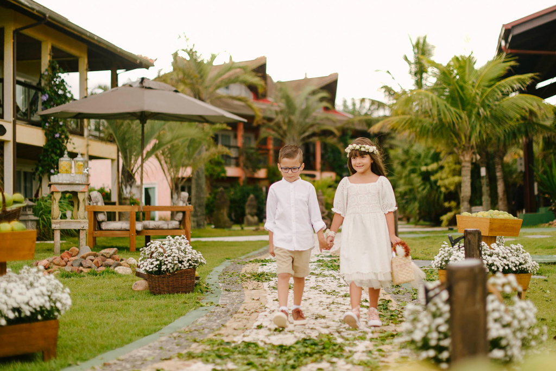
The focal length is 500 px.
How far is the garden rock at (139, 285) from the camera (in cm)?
553.9
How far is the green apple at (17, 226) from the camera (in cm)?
329.5
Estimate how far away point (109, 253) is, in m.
7.45
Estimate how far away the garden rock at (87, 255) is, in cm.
723.8
